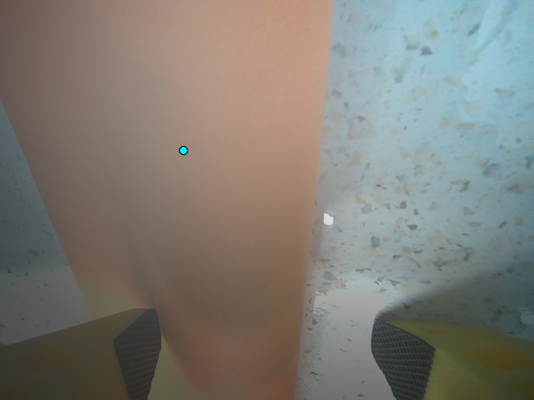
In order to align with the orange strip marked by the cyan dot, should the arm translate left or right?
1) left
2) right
1

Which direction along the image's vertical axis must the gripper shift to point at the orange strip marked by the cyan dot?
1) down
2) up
2

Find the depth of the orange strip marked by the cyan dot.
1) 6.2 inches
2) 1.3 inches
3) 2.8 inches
3

